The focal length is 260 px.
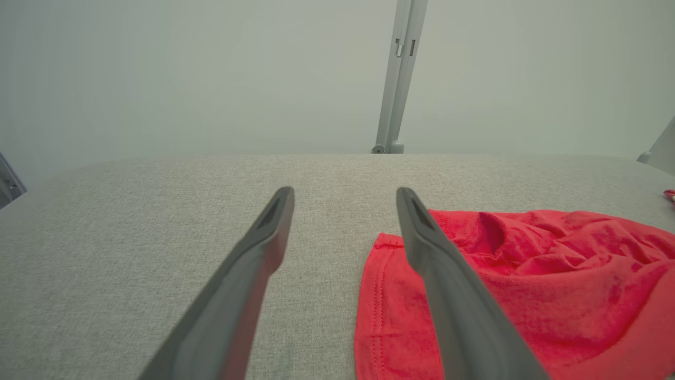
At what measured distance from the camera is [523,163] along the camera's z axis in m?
0.41

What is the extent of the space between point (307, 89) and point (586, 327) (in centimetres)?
59.6

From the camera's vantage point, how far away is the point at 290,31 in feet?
1.76

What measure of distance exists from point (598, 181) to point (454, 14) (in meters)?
0.44

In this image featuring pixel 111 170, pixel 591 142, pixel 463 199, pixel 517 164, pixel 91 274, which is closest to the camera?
pixel 91 274

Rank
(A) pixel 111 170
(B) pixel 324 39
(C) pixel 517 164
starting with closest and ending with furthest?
(A) pixel 111 170 < (C) pixel 517 164 < (B) pixel 324 39

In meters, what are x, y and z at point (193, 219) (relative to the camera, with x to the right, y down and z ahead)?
(-0.140, 0.037, 0.251)

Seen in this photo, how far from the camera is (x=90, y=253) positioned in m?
0.21

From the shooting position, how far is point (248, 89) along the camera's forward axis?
0.59 metres

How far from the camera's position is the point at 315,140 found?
686 mm

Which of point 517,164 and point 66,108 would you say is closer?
point 517,164

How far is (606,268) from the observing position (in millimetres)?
161

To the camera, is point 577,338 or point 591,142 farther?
point 591,142

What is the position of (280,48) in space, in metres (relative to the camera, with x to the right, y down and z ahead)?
(-0.120, -0.290, 0.552)

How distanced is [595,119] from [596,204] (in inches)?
27.02

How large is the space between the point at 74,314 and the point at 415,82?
69.8 cm

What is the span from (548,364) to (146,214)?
0.35m

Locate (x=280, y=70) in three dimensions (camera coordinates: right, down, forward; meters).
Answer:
(-0.124, -0.251, 0.578)

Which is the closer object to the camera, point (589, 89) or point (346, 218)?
point (346, 218)

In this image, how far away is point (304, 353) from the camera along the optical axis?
0.16m

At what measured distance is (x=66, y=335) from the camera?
0.520 ft

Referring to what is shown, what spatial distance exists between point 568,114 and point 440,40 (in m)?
0.49

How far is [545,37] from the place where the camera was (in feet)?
2.00
